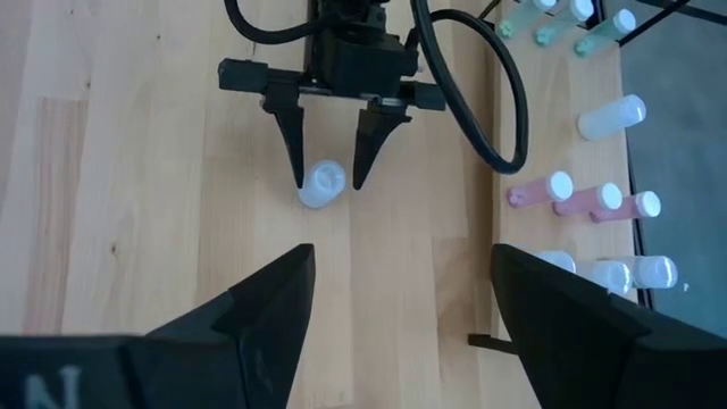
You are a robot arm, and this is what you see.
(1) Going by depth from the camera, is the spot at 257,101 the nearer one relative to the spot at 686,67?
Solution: yes
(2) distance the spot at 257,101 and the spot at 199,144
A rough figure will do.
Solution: The distance is about 7 cm.
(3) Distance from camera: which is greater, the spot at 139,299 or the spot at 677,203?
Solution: The spot at 677,203 is further away.
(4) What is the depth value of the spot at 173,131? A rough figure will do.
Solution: 34 cm, roughly.
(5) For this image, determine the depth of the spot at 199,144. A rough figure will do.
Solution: The spot at 199,144 sits about 34 cm away.
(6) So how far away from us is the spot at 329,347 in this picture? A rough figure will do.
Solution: It's roughly 35 cm from the lens.
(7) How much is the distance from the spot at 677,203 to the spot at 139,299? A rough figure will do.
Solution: roughly 239 cm
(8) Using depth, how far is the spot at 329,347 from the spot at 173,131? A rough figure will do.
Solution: About 25 cm apart.
